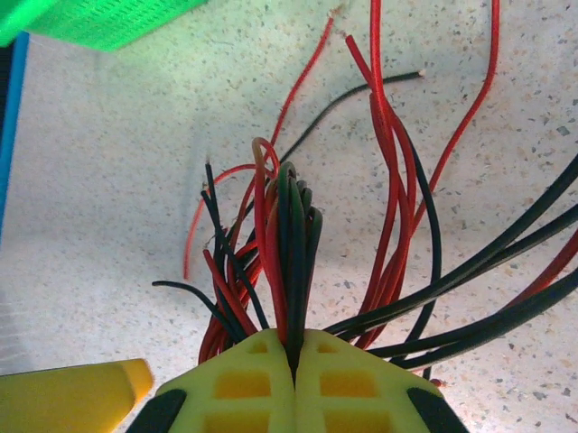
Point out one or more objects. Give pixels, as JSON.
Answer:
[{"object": "cables", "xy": [293, 225]}]

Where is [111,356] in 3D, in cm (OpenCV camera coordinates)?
(-16.3, 12.5, 32.0)

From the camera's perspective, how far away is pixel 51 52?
44.6 cm

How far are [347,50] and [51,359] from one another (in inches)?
16.72

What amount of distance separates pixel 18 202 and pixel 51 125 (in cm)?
12.2

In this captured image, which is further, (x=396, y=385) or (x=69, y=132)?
(x=69, y=132)

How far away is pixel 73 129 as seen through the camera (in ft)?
1.295

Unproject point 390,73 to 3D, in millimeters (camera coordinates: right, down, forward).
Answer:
(56, -81, 195)

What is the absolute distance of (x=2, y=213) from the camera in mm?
494

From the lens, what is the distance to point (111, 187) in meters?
0.342

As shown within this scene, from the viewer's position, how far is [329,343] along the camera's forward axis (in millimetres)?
83

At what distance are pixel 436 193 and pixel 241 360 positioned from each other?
139 mm

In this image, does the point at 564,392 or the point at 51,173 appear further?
the point at 51,173

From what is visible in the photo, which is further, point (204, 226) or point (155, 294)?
point (155, 294)

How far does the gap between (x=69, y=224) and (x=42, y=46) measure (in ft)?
0.851

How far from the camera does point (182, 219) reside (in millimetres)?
281

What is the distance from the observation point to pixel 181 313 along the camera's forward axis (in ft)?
0.894

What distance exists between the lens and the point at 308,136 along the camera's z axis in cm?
22.1
